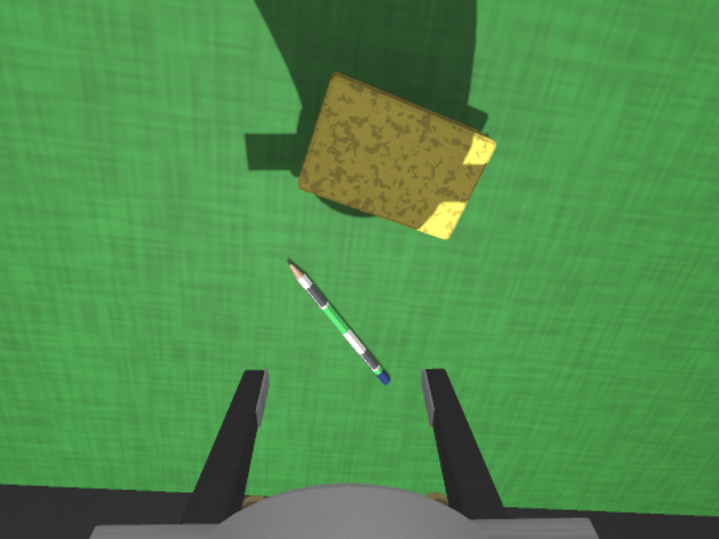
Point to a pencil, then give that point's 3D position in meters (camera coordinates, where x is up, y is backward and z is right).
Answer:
[340, 324], at (-0.040, -0.316, -0.014)

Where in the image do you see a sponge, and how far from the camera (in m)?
[393,157], 0.230 m

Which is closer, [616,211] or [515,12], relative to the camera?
[515,12]

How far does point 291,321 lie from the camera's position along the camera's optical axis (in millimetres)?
321

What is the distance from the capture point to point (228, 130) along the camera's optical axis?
10.19 inches

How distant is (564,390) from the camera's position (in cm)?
36.4

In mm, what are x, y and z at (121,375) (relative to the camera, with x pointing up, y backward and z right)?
(-81, -335, -181)

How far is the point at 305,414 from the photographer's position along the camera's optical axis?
363 millimetres

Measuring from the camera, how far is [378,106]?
218 millimetres

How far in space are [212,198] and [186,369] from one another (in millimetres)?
140

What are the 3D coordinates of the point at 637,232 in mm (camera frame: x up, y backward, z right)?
(24, -301, 187)

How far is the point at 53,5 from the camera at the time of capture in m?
0.227

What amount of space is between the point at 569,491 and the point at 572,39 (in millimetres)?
393

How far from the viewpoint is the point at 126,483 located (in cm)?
39.1

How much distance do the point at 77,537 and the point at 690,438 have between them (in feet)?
2.200

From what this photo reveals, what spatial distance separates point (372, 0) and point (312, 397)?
27.3 centimetres

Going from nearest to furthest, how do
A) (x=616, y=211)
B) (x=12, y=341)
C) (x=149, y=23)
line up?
(x=149, y=23) → (x=616, y=211) → (x=12, y=341)

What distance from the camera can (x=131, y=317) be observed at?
31.3cm
